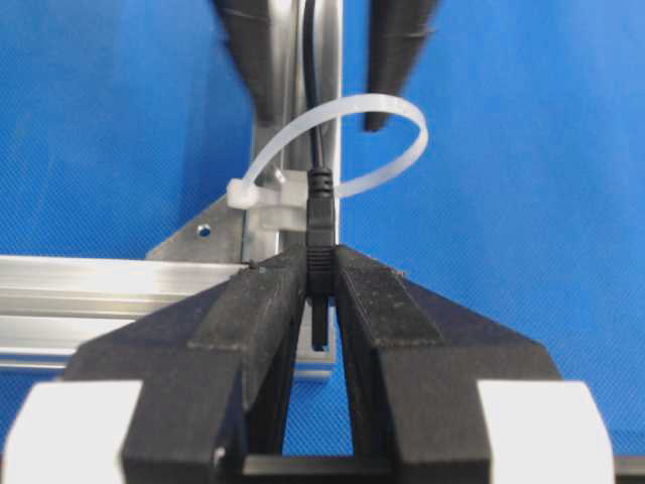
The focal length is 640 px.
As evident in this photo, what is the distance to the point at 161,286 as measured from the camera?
0.612ft

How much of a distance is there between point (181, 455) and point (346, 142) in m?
0.196

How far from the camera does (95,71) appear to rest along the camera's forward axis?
0.826 ft

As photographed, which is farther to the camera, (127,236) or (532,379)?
(127,236)

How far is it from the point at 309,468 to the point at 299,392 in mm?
139

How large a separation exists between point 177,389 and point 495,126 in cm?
21.3

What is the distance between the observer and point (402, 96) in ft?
0.843

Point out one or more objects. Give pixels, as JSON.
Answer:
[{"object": "wire", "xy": [319, 217]}]

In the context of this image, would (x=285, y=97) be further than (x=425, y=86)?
No

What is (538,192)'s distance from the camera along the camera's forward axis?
0.796 ft

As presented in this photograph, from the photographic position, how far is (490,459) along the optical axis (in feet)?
0.200

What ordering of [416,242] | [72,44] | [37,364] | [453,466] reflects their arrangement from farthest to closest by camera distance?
[72,44], [416,242], [37,364], [453,466]

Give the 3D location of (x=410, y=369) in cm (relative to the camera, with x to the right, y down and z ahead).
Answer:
(1.1, 1.5, 7.2)

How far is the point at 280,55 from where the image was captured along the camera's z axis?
0.224 m

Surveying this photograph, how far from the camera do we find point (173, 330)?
84 millimetres

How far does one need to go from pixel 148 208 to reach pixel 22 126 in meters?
0.060

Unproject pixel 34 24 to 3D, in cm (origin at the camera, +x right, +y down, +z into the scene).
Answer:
(-11.2, -8.6, 25.9)

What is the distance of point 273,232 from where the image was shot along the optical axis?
194 millimetres
